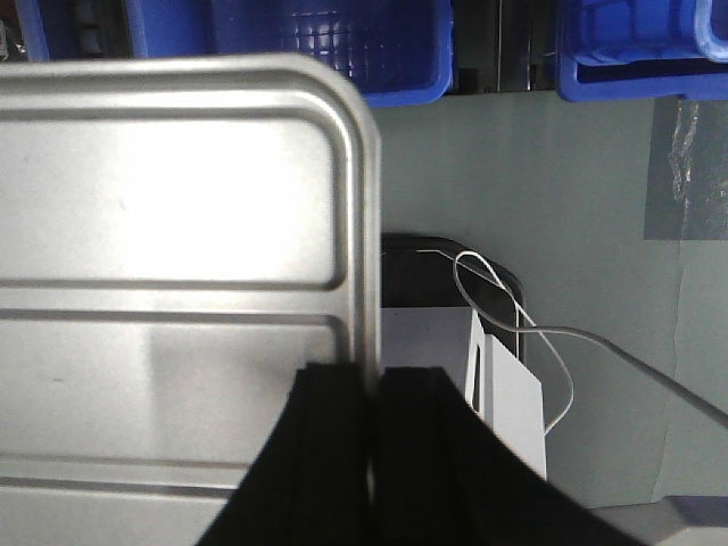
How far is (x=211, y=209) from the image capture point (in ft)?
0.420

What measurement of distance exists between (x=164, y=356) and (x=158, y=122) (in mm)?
58

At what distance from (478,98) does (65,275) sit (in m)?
0.878

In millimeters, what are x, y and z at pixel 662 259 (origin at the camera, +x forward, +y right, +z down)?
(979, 522, 11)

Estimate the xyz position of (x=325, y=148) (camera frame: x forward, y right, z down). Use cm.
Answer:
(12.0, -0.8, -2.3)

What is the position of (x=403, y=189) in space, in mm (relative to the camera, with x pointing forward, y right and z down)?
(1035, 74, -119)

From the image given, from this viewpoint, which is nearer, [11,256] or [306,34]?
[11,256]

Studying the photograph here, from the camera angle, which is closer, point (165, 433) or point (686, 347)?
point (165, 433)

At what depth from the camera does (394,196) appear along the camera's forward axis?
3.424ft

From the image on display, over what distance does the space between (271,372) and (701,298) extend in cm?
106.9

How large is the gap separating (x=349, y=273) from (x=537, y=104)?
88.9 centimetres

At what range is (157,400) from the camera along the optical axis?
14.5 centimetres

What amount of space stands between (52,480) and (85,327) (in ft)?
0.158

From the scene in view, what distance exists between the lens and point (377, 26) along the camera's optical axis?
2.538 feet

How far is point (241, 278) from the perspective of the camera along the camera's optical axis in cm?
13.2

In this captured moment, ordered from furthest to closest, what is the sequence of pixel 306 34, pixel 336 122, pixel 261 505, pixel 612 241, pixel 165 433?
pixel 612 241
pixel 306 34
pixel 165 433
pixel 336 122
pixel 261 505

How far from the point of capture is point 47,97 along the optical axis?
12.5cm

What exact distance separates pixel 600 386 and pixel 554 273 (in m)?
0.245

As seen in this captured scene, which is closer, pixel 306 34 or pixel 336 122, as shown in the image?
pixel 336 122

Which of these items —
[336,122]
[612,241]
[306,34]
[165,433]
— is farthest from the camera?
[612,241]

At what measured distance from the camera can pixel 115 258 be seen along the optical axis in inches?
5.28

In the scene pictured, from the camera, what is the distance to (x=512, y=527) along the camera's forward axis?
6.8cm

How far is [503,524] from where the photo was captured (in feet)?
0.225
